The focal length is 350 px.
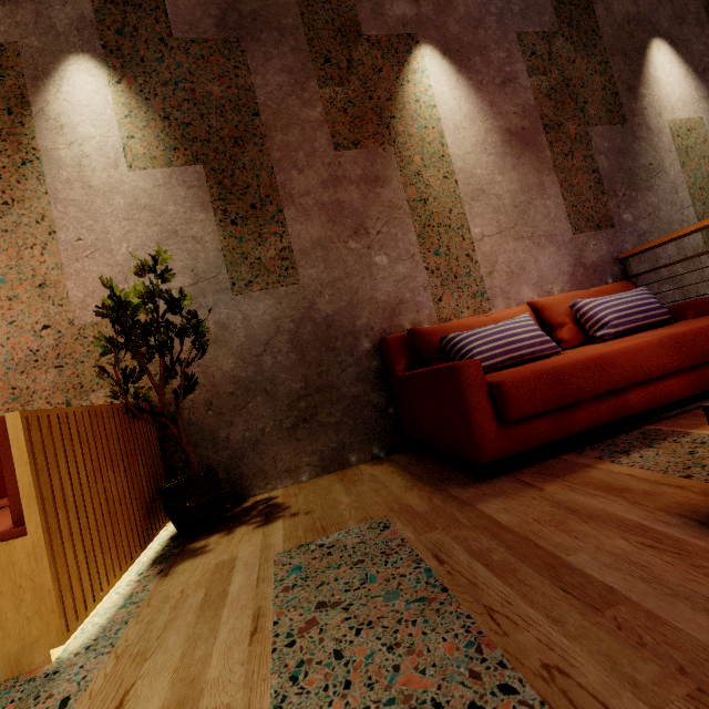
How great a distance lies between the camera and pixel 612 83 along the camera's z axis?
3.50 m

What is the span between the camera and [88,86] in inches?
97.8

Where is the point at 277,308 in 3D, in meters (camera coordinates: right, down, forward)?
(-0.56, -0.34, 2.60)

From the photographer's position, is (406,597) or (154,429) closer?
(406,597)

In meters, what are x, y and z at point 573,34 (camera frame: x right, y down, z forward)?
(2.13, -3.12, 3.46)

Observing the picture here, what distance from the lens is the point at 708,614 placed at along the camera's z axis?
0.73 m

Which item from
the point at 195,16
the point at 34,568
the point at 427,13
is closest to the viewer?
the point at 34,568

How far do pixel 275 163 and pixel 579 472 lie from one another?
9.15 feet

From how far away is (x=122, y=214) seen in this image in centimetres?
245

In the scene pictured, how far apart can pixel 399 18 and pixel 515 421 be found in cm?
353

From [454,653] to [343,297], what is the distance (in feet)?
7.33

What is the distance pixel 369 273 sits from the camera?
2.77 meters

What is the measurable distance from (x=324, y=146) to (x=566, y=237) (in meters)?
2.27

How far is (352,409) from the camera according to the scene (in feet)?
8.64

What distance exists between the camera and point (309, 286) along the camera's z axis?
105 inches

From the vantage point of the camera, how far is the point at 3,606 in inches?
43.5

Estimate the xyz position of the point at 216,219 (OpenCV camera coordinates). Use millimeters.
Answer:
(-1001, -977, 2572)

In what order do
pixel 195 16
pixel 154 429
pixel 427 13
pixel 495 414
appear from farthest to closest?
pixel 427 13 > pixel 195 16 > pixel 154 429 > pixel 495 414

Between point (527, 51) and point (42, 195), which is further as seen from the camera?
point (527, 51)

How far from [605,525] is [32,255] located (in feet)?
11.0

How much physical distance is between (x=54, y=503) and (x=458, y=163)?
3415mm

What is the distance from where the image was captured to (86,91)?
2480mm
